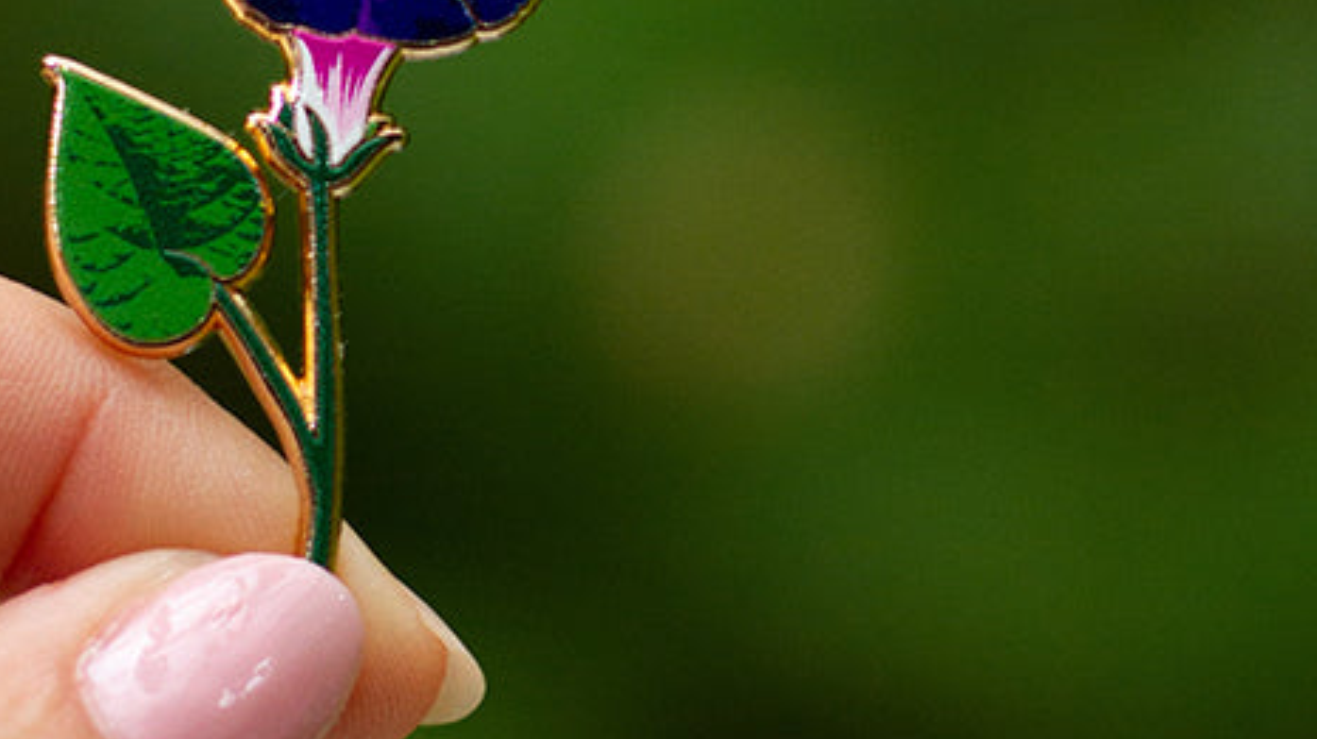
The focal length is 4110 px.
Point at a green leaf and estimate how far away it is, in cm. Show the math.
Location: (145, 210)
Endpoints: (72, 60), (199, 335)
Size in the image = sqrt((199 - 72)^2 + (335 - 60)^2) = 303 px
Real size: about 1.5 cm
Depth = focal length * real size / size in the image = 4110 * 1.5 / 303 = 20.3 cm
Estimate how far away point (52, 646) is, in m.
0.19
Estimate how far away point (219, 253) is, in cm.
20.2
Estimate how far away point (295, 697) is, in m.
0.19
